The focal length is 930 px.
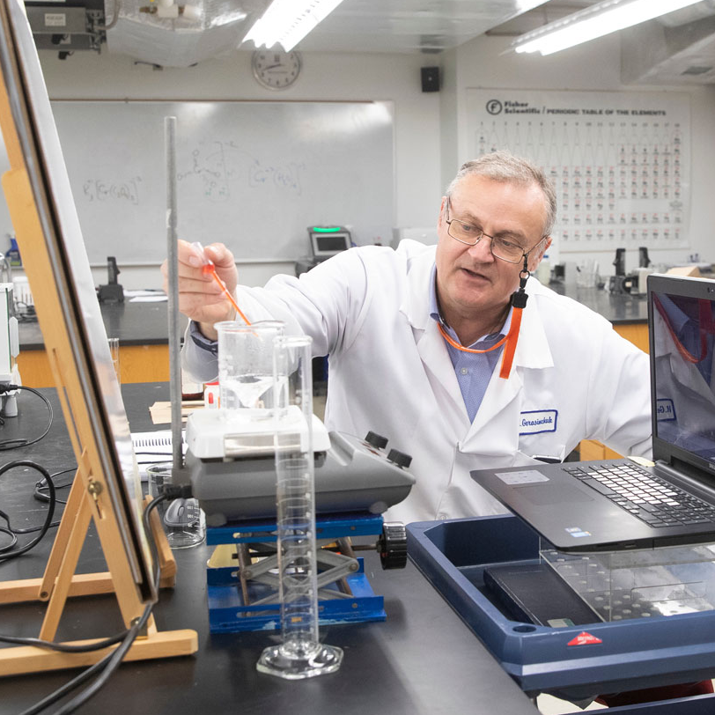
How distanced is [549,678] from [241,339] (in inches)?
20.0

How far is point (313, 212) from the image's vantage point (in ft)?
21.9

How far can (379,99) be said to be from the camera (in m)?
6.71

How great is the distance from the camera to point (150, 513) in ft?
3.88

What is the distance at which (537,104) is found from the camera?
6.69 meters

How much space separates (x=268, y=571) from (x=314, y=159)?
582 centimetres

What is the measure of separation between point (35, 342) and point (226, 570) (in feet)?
9.42

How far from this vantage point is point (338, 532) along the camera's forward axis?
102 cm

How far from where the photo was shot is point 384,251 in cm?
208

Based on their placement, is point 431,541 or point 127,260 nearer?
point 431,541

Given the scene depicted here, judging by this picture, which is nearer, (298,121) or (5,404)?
(5,404)

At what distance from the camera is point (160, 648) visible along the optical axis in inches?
37.9

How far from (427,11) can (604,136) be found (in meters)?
2.39

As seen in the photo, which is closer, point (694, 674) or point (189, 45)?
point (694, 674)

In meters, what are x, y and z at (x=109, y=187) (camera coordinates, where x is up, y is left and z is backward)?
(1.17, 1.69, -6.39)

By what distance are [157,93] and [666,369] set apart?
18.6ft

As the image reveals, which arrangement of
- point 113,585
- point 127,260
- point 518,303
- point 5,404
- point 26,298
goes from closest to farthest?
point 113,585 → point 518,303 → point 5,404 → point 26,298 → point 127,260

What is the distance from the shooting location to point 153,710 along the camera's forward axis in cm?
88

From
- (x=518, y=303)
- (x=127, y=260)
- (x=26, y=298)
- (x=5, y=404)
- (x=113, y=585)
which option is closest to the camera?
(x=113, y=585)

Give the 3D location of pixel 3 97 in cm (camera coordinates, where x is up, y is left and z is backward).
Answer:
(20, 28, -73)

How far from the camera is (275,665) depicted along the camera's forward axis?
95 centimetres

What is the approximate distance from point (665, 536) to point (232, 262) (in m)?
0.81

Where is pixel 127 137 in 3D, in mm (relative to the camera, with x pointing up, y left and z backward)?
(1499, 1565, -6354)
